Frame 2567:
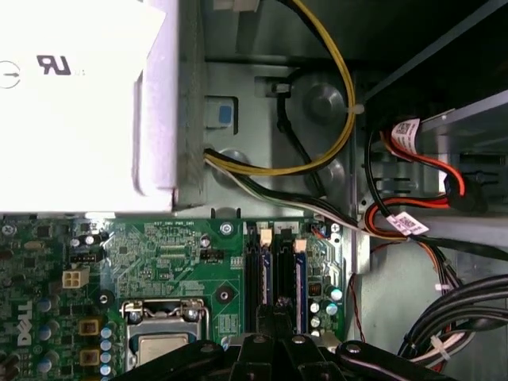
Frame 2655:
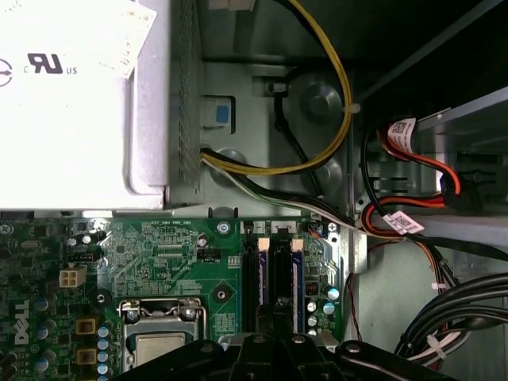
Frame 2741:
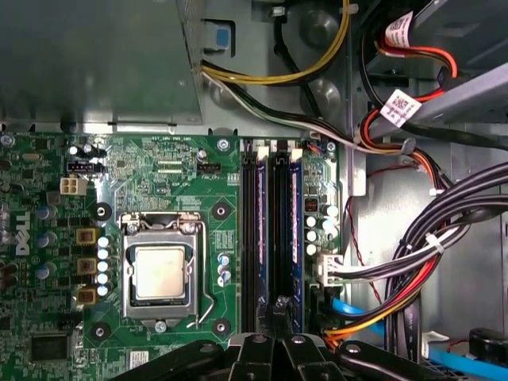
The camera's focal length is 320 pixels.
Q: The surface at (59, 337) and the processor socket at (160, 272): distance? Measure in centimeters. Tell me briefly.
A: Just about 7.3cm.
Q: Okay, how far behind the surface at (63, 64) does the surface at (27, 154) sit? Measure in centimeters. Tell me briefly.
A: About 7.0cm.
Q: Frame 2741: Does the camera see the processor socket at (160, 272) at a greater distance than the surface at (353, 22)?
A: No.
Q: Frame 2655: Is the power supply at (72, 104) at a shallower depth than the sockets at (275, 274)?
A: Yes.
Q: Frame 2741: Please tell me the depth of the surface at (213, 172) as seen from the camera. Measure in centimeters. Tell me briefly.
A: Approximately 19.9cm.
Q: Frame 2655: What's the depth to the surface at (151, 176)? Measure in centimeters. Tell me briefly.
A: Maybe 6.4cm.
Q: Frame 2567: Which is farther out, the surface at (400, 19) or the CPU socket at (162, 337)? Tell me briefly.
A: The CPU socket at (162, 337), by depth.
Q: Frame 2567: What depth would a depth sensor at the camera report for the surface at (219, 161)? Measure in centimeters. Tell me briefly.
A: It's roughly 19.0cm from the lens.
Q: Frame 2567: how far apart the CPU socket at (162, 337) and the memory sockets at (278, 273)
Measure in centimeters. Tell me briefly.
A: About 8.3cm apart.
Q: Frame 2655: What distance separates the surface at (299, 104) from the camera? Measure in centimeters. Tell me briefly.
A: It's 22.4cm away.
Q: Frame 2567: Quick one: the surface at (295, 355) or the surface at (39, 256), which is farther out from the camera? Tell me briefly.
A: That's the surface at (39, 256).
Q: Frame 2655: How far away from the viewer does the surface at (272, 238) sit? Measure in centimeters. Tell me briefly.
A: The camera is 20.6cm from the surface at (272, 238).
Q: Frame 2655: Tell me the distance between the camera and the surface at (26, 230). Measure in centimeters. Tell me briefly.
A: Approximately 19.2cm.
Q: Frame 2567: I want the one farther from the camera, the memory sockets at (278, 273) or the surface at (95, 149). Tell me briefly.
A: The memory sockets at (278, 273) are further.
